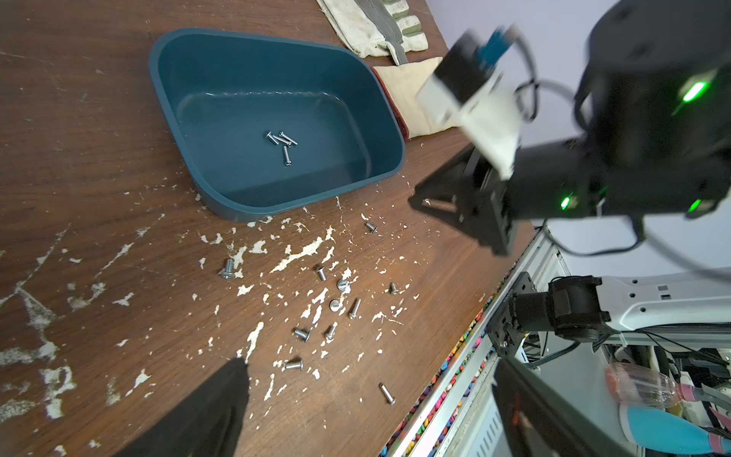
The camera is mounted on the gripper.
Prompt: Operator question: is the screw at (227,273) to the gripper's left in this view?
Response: Yes.

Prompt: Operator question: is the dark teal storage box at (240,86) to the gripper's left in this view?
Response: Yes.

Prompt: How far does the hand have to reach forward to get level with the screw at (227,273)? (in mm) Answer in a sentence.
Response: The along-axis distance from the fingertips to the screw at (227,273) works out to 129 millimetres.

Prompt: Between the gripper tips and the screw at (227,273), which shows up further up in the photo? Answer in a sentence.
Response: The screw at (227,273) is further up in the photo.

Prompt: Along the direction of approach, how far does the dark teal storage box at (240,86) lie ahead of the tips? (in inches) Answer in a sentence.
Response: Looking down the gripper's axis, the fingertips are behind the dark teal storage box at (240,86) by 10.2 inches.

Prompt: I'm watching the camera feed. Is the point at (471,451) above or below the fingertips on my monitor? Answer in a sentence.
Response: The point at (471,451) appears below the fingertips in the camera image.

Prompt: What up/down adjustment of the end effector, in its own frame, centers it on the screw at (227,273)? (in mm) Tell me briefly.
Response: It's 55 millimetres down in the gripper's frame.

